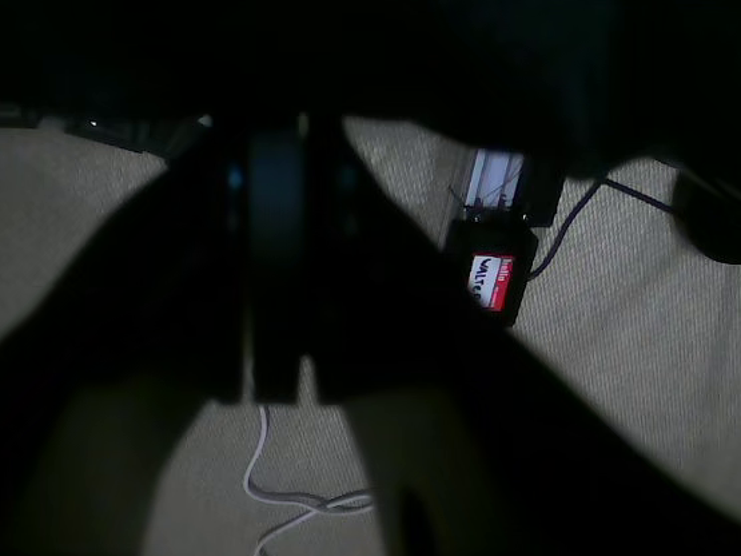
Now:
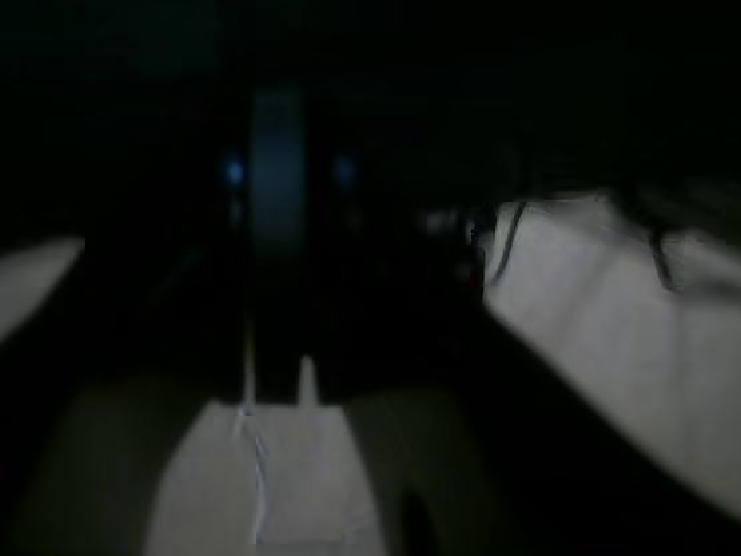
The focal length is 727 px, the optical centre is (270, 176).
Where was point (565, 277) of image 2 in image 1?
[612, 278]
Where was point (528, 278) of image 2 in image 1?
[570, 277]
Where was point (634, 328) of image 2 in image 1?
[673, 338]
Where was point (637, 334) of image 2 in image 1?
[675, 345]
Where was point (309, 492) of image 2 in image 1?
[310, 443]
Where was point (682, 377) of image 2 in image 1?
[712, 396]
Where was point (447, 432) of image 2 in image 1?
on the gripper
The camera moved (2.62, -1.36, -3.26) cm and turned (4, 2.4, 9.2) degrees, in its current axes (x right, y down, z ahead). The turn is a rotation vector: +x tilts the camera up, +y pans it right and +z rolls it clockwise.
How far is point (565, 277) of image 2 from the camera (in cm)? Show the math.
In image 1: (612, 278)
Lens distortion: small
With the camera's turn undone = (612, 278) rotated by (-4, -2.4, -9.2) degrees = (594, 274)
Disparity in x = 594 - 565 = 29 px
Pixels from centre = 594 - 270 = 324 px
Depth = (focal length * move right - pixels from centre * move ahead) / disparity = (727 * 2.62 - 324 * (-3.26)) / 29 = (1904.74 - (-1056.24)) / 29 = 2960.98 / 29 = 102.1 cm
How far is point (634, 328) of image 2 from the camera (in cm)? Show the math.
In image 1: (673, 338)
Lens distortion: small
With the camera's turn undone = (673, 338) rotated by (-4, -2.4, -9.2) degrees = (664, 323)
Disparity in x = 664 - 634 = 30 px
Pixels from centre = 664 - 270 = 394 px
Depth = (focal length * move right - pixels from centre * move ahead) / disparity = (727 * 2.62 - 394 * (-3.26)) / 30 = (1904.74 - (-1284.44)) / 30 = 3189.18 / 30 = 106.3 cm
